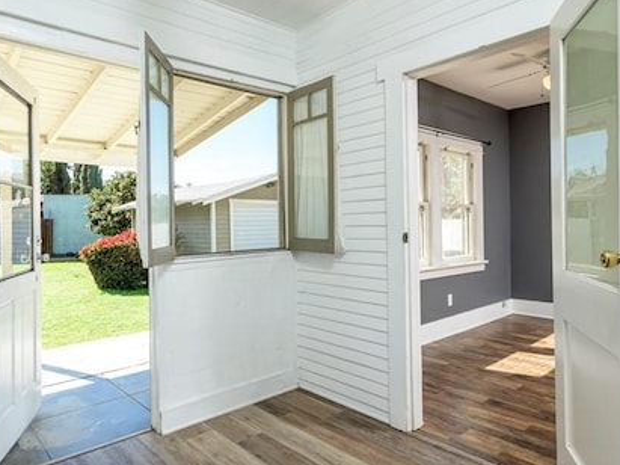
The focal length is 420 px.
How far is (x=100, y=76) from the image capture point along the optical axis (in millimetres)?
3361

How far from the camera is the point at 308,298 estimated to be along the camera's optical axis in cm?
337

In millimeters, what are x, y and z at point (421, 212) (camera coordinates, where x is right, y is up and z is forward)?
(1263, 243, 5019)

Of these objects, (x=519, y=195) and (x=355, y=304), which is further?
(x=519, y=195)

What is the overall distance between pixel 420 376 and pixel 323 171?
5.03 feet

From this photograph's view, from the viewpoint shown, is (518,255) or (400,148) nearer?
(400,148)

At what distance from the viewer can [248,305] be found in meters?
3.14

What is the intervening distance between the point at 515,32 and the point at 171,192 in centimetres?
214

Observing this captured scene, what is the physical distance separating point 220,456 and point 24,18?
260cm

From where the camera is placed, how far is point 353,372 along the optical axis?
10.0ft

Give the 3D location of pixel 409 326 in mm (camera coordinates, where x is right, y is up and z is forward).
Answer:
(613, -591, 2756)

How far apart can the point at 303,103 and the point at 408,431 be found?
7.89 feet

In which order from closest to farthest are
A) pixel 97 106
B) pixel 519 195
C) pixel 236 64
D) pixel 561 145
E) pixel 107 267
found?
pixel 561 145
pixel 236 64
pixel 97 106
pixel 519 195
pixel 107 267

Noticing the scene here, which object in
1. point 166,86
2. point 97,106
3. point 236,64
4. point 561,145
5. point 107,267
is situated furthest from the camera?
point 107,267

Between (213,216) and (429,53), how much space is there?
1.80m

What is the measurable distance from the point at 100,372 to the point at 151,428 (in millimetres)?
1276

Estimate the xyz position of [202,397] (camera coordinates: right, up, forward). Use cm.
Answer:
(-74, -111, 283)

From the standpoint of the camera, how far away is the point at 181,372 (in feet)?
8.98

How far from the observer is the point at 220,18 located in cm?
294

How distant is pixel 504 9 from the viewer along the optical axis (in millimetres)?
2296

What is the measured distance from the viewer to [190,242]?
2928mm

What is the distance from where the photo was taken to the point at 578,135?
177 cm

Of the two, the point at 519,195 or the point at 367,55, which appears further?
the point at 519,195
